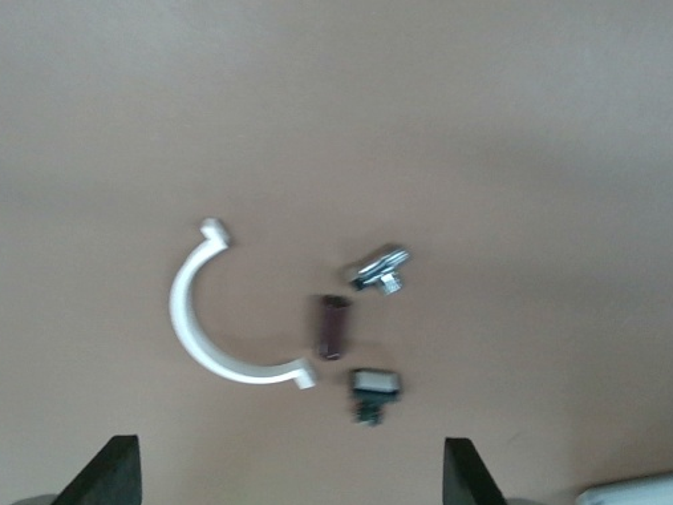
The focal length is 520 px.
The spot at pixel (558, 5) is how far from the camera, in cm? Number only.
43.9
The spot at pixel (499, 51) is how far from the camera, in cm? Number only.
45.0
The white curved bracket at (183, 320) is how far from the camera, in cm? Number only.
51.8
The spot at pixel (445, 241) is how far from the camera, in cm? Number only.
50.5
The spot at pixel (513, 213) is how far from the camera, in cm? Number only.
49.6
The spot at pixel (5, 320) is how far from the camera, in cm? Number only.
53.6
